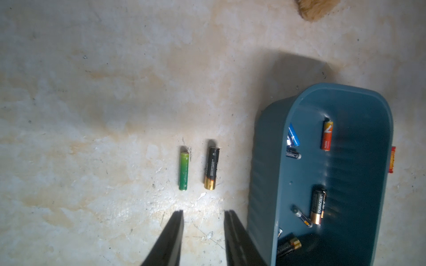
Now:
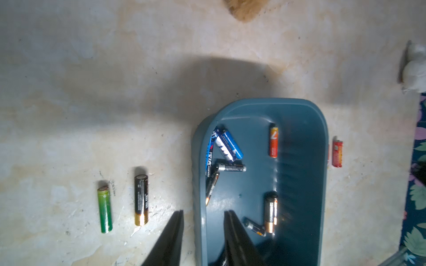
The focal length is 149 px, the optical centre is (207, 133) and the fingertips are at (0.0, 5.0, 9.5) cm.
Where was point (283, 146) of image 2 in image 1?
[337, 140]
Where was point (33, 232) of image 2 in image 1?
[131, 179]
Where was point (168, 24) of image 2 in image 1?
[248, 20]
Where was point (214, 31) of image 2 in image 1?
[283, 29]
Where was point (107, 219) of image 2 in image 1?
[185, 178]
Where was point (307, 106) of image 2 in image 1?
[375, 97]
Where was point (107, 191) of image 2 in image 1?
[187, 155]
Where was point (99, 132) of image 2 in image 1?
[187, 105]
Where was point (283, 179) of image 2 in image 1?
[334, 173]
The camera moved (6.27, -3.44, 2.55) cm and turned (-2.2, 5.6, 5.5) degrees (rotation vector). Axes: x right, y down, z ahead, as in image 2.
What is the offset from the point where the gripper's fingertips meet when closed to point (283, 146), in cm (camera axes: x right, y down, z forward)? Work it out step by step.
Same point in image 1: (337, 140)
Lens distortion: small
Corrected for the turn = (337, 140) rotated by (2.2, -5.6, -5.5) degrees = (313, 123)
Disparity in x = 313 − 283 = 30 px
Pixels from centre = 313 − 207 = 106 px
Depth = (focal length × move right − pixels from centre × move ahead) ÷ disparity = (149 × 6.27 − 106 × 2.55) ÷ 30 = (934.23 − 270.3) ÷ 30 = 663.93 ÷ 30 = 22.1 cm
Right of the camera = (x − centre x) × depth ÷ focal length = (283 − 207) × 22.1 ÷ 149 = 11.3 cm
Down from the camera = (y − centre y) × depth ÷ focal length = (146 − 133) × 22.1 ÷ 149 = 1.9 cm
Offset = (right, down, depth) − fingertips = (11.3, 1.9, 22.1) − (0.0, 5.0, 9.5) = (11.3, -3.1, 12.6) cm
Would closing now pinch that exact spot? no
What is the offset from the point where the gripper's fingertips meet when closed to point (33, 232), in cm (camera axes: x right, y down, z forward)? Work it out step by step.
Same point in image 1: (131, 179)
Lens distortion: small
Corrected for the turn = (131, 179) rotated by (2.2, -5.6, -5.5) degrees = (118, 183)
Disparity in x = 118 − 33 = 85 px
Pixels from centre = 118 − 207 = -89 px
Depth = (focal length × move right − pixels from centre × move ahead) ÷ disparity = (149 × 6.27 − (-89) × 2.55) ÷ 85 = (934.23 − (-226.95)) ÷ 85 = 1161.18 ÷ 85 = 13.7 cm
Right of the camera ≈ -16.1 cm
Down from the camera ≈ 8.6 cm
Offset = (right, down, depth) − fingertips = (-16.1, 8.6, 13.7) − (0.0, 5.0, 9.5) = (-16.1, 3.6, 4.2) cm
Would closing now pinch that exact spot? no
